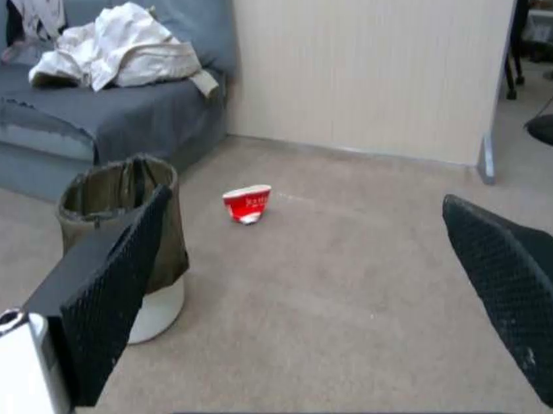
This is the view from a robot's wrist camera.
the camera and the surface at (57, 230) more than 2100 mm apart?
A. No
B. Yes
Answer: A.
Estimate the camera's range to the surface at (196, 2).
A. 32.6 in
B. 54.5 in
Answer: B.
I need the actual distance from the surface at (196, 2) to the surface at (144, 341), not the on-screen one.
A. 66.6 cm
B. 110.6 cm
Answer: B.
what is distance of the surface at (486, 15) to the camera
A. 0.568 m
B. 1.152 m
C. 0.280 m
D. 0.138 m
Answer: B.
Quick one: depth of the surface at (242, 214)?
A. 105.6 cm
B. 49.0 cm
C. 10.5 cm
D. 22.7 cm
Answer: A.
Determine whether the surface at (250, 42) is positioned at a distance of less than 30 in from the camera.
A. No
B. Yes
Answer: A.
